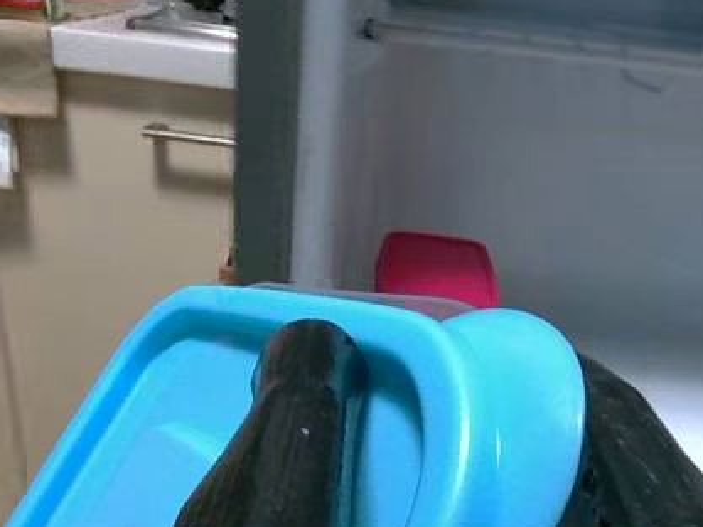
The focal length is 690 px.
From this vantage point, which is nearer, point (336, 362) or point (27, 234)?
point (336, 362)

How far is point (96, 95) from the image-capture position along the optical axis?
2.246 ft

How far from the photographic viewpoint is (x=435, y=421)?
0.074 m

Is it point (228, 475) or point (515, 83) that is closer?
point (228, 475)

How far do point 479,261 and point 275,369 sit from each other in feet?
1.093

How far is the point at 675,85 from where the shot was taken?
421 mm

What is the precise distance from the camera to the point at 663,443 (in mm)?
66

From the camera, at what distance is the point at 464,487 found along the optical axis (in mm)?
67

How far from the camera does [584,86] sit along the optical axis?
1.388 feet

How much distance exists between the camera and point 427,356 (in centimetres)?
8.3

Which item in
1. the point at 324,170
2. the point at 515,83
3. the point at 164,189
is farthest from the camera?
the point at 164,189

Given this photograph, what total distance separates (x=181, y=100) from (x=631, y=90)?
0.429 m

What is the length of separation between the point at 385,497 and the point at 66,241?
73.8 centimetres

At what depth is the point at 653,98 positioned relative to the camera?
42.5 cm

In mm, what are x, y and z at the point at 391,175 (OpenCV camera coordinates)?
(27, -56, 443)

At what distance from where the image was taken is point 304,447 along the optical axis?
2.52 inches

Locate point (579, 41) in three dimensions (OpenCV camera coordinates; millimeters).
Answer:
(143, -139, 428)

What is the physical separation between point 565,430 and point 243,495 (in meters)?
0.034

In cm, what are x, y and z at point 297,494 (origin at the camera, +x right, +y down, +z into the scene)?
(-0.5, 2.0, 6.0)

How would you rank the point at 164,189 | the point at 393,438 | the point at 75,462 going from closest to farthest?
the point at 393,438
the point at 75,462
the point at 164,189

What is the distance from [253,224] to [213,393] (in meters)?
0.140

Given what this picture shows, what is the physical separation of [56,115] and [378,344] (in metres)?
0.669

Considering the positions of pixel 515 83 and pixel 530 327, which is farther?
pixel 515 83
